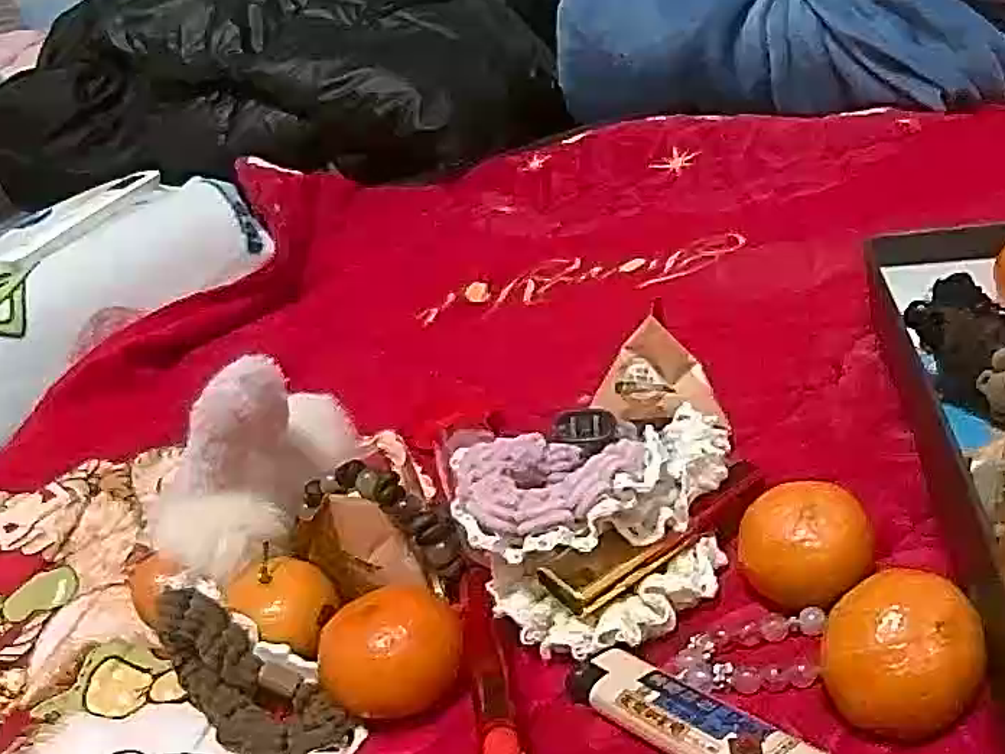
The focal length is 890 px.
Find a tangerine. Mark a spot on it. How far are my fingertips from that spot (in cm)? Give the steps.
Where the fingertips would meet: pixel (625, 748), depth ≈ 12.9 cm
Tangerine: pixel (906, 653), depth ≈ 19.2 cm
Ahead = object depth - fingertip depth = 19.2 - 12.9 = 6.3 cm
Right of the fingertips ≈ 6.4 cm
Down from the fingertips ≈ -0.2 cm
Total distance = √(ahead² + right² + down²) = √(6.3² + 6.4² + (-0.2)²) = 9.0 cm
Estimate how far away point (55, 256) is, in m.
0.49
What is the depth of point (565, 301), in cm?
46.7
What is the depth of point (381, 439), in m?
0.37
